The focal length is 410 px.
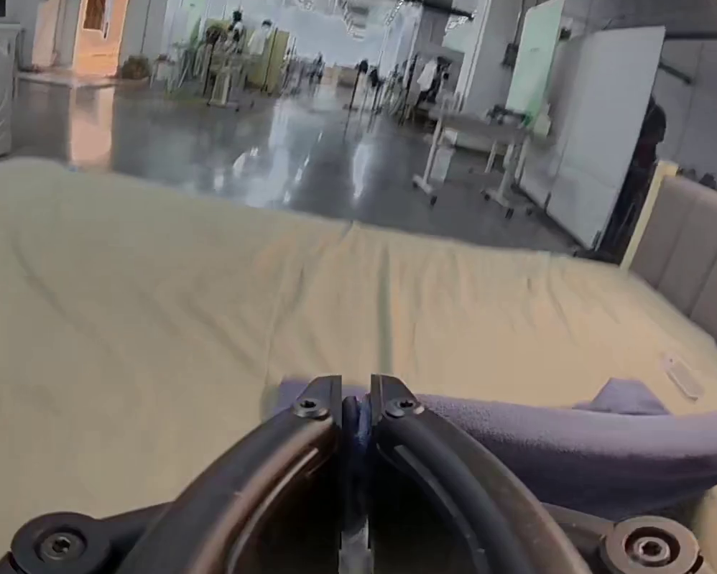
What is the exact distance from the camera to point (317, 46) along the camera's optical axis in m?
6.014

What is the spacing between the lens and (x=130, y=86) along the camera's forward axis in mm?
4981

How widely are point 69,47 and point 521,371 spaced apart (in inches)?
312.64

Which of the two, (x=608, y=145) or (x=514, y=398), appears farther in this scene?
(x=608, y=145)

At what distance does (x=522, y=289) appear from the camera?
917 millimetres

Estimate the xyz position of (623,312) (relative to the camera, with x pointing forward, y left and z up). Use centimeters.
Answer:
(90.1, -66.3, -9.4)

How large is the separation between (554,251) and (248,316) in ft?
8.617

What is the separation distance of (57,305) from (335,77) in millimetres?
6555

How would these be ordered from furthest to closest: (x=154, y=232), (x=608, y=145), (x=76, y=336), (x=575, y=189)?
1. (x=575, y=189)
2. (x=608, y=145)
3. (x=154, y=232)
4. (x=76, y=336)

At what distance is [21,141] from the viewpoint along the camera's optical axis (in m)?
2.300

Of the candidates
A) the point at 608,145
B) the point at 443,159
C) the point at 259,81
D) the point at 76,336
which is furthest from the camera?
the point at 259,81

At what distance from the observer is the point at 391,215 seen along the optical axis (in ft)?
8.803

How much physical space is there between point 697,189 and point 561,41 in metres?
3.572

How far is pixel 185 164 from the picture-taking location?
2.684 m

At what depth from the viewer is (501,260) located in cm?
104.6

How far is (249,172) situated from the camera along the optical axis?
285.1 centimetres

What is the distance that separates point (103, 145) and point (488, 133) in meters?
3.141

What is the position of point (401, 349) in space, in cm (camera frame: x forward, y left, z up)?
(63.0, -6.6, -9.8)

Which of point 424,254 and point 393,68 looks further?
point 393,68

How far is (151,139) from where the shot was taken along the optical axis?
306.4 cm

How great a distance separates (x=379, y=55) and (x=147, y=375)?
703.2 cm

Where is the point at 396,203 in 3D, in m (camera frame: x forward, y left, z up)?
(2.939, -0.278, 0.605)
